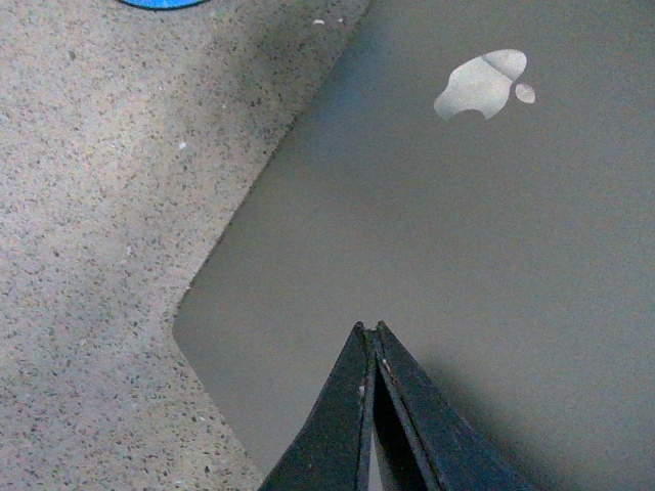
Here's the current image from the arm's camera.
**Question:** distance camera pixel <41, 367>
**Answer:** Maybe 21.2 cm.

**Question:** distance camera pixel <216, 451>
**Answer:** Maybe 19.1 cm.

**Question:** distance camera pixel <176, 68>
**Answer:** Maybe 23.8 cm.

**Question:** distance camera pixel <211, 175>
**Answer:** Maybe 22.1 cm.

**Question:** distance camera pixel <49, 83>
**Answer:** Maybe 24.8 cm.

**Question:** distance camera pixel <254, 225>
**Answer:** Maybe 20.8 cm.

